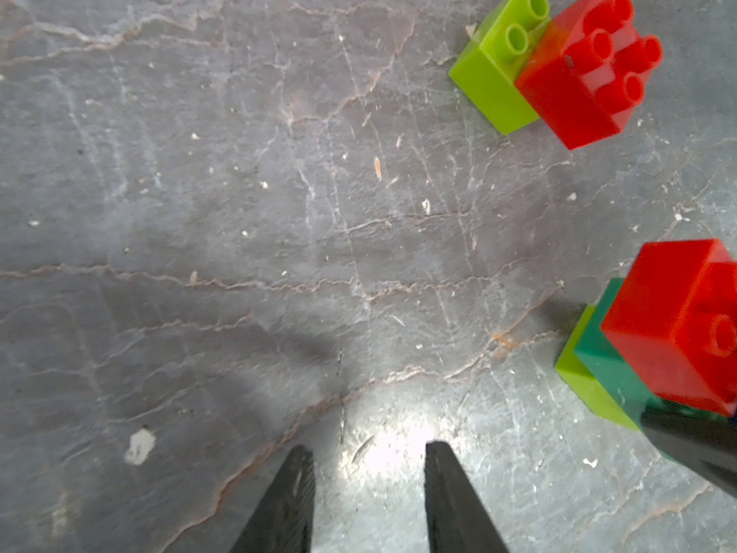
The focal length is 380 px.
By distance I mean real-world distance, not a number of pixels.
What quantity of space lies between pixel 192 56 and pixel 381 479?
0.437 ft

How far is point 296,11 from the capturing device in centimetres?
11.5

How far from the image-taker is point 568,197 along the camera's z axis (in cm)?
15.9

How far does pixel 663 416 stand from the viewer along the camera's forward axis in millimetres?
121

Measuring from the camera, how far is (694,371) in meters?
0.097

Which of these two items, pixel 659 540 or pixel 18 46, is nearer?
pixel 18 46

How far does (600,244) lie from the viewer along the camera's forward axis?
0.543 feet

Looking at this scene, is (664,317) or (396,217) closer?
(664,317)

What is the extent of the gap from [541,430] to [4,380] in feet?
0.553

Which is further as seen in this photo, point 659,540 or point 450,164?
point 659,540

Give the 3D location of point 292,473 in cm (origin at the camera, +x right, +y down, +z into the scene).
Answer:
(-1.6, 4.0, 8.4)

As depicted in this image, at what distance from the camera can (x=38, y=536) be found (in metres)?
0.092

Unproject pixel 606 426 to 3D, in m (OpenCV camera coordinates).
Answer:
(0.101, 0.059, 0.166)

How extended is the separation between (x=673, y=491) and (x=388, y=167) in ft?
0.633

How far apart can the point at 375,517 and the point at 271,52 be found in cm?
14.0

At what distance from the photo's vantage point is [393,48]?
0.419 feet

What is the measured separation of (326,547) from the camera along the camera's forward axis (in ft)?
0.391

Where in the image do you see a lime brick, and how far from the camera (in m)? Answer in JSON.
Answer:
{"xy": [582, 376], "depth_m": 0.140}
